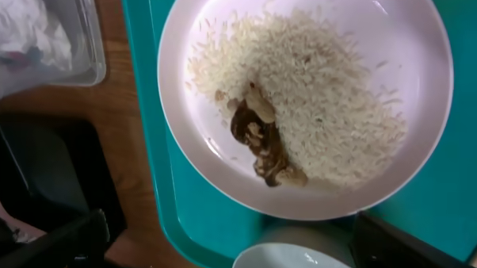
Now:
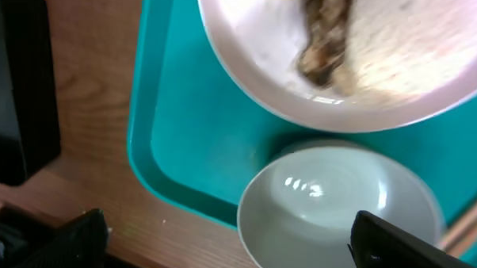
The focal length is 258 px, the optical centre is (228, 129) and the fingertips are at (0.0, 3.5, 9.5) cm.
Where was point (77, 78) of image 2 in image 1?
[124, 175]
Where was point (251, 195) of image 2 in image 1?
[241, 267]
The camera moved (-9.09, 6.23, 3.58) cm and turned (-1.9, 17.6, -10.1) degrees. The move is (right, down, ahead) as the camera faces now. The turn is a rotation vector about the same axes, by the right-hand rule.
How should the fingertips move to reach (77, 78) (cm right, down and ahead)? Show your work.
Match in image 1: (124, 175)
Lens distortion: small
Without the rotation = (124, 175) rotated by (1.9, -17.6, 10.1) degrees = (8, 144)
Shift in x = 8 - 77 = -69 px
Pixels from centre = 8 - 228 = -220 px
Depth = (focal length · move right - pixels from centre · move ahead) / shift = (258 · (-9.09) - (-220) · 3.58) / (-69) = (-2345.22 - (-787.6)) / (-69) = -1557.62 / (-69) = 22.6 cm
Right of the camera ≈ -13.4 cm
Down from the camera ≈ -4.6 cm
Offset = (right, down, depth) - fingertips = (-13.4, -4.6, 22.6) - (0.0, 3.5, 9.5) = (-13.4, -8.1, 13.1) cm
Between the fingers? no
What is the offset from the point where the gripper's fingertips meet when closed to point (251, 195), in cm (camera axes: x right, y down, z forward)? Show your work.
Match in image 1: (241, 267)
Lens distortion: small
Without the rotation = (241, 267) rotated by (1.9, -17.6, 10.1) degrees = (136, 255)
Shift in x = 136 - 251 = -115 px
Pixels from centre = 136 - 228 = -92 px
Depth = (focal length · move right - pixels from centre · move ahead) / shift = (258 · (-9.09) - (-92) · 3.58) / (-115) = (-2345.22 - (-329.36)) / (-115) = -2015.86 / (-115) = 17.5 cm
Right of the camera = (x - centre x) · depth / focal length = (251 - 228) · 17.5 / 258 = 1.6 cm
Down from the camera = (y - centre y) · depth / focal length = (195 - 129) · 17.5 / 258 = 4.5 cm
Offset = (right, down, depth) - fingertips = (1.6, 4.5, 17.5) - (0.0, 3.5, 9.5) = (1.6, 1.0, 8.0) cm
Between the fingers? no
